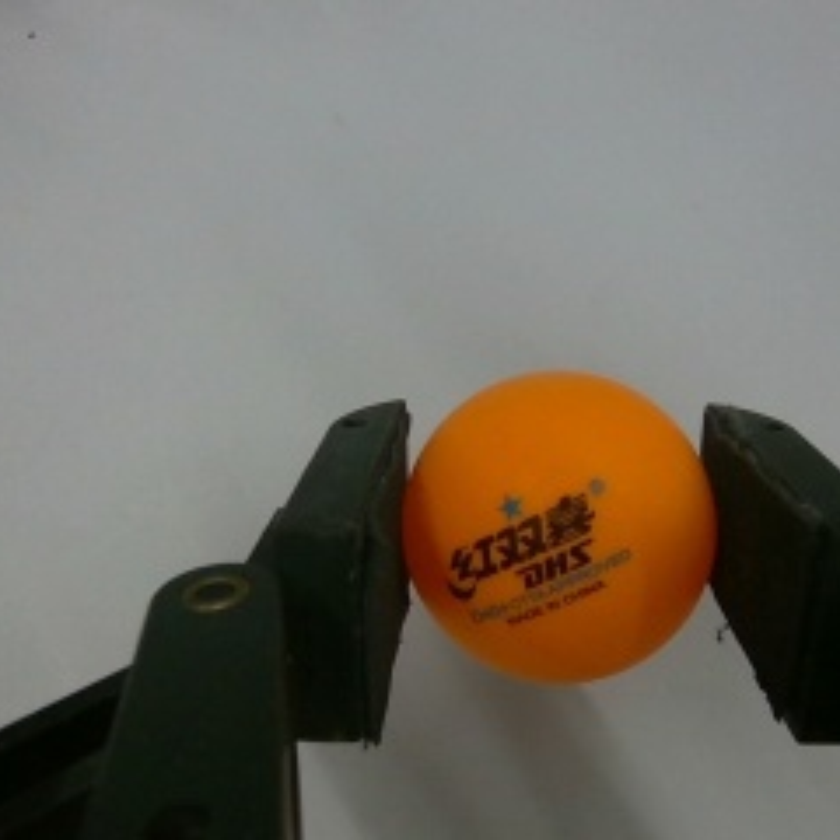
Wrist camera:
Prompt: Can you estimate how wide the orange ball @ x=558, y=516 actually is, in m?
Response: 0.031 metres

